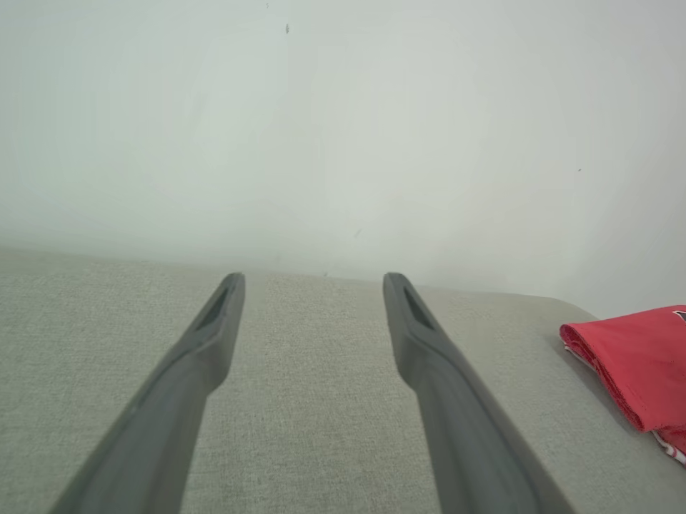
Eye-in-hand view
Which of the two, pixel column 331, row 139 or pixel column 409, row 183, is further from the camera?
Pixel column 409, row 183.
What distance separates pixel column 365, row 227 from the camera? Say it as you would aloud.
Five hundred sixty-eight millimetres.
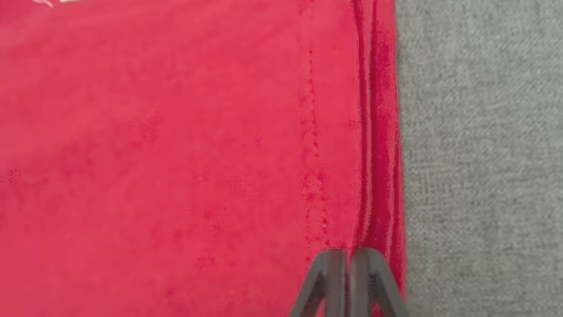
What distance separates the stitched hem at column 344, row 90 from the camera? Say it as you would aloud.
One hundred nineteen millimetres.
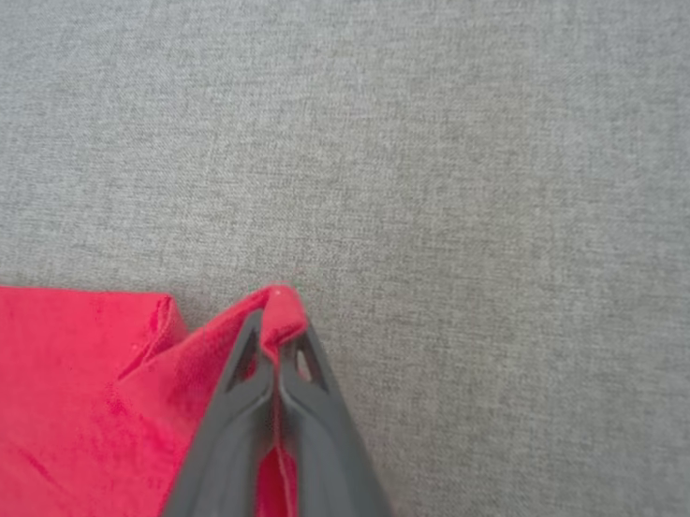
What distance separates pixel column 366, row 75 from the camera? Say it as you would aloud.
One hundred forty-eight millimetres.
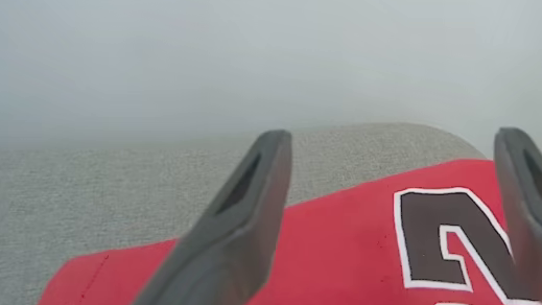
What distance separates pixel column 113, row 9 from the camera? Say it as you would aloud.
Four hundred thirty-three millimetres.
